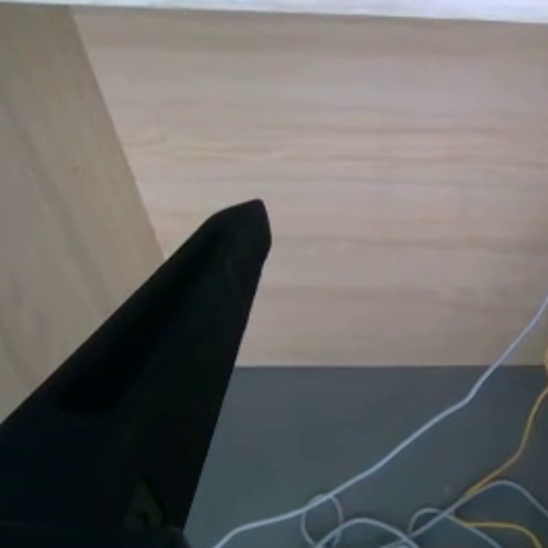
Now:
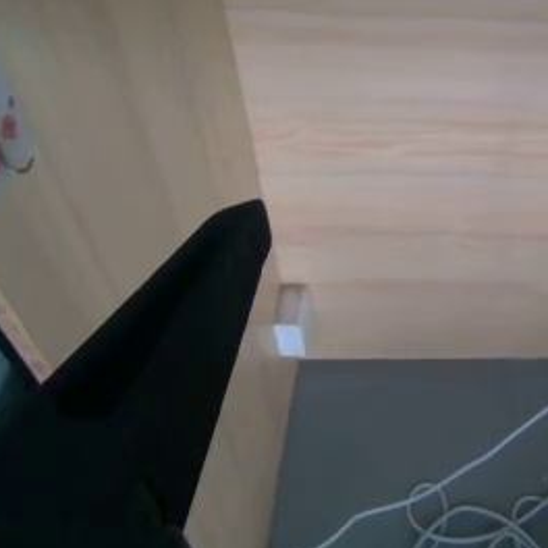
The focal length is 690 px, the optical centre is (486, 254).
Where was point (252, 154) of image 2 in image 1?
[122, 160]
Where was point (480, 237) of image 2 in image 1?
[371, 244]
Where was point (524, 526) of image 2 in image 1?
[417, 539]
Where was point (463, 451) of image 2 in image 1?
[364, 459]
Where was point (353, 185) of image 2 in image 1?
[233, 191]
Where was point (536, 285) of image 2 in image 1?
[437, 292]
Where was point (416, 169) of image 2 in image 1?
[294, 175]
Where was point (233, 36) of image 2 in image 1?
[84, 41]
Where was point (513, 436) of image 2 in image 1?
[417, 445]
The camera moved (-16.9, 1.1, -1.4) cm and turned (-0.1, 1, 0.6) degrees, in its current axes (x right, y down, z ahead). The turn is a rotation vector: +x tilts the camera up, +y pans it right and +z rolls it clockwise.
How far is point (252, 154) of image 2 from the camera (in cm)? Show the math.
Same point in image 1: (122, 160)
Lens distortion: small
Corrected for the turn = (122, 160) rotated by (0.1, -1, -0.6) degrees = (105, 162)
Disparity in x = 105 − 252 = -147 px
Pixels from centre = 105 − 486 = -381 px
Depth = (focal length × move right − pixels from centre × move ahead) ÷ disparity = (690 × (-16.9) − (-381) × (-1.4)) ÷ (-147) = (-11661 − 533.4) ÷ (-147) = -12194.4 ÷ (-147) = 83.0 cm
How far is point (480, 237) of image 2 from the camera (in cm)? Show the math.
Same point in image 1: (371, 244)
Lens distortion: small
Corrected for the turn = (371, 244) rotated by (0.1, -1, -0.6) degrees = (358, 244)
Disparity in x = 358 − 480 = -122 px
Pixels from centre = 358 − 486 = -128 px
Depth = (focal length × move right − pixels from centre × move ahead) ÷ disparity = (690 × (-16.9) − (-128) × (-1.4)) ÷ (-122) = (-11661 − 179.2) ÷ (-122) = -11840.2 ÷ (-122) = 97.1 cm
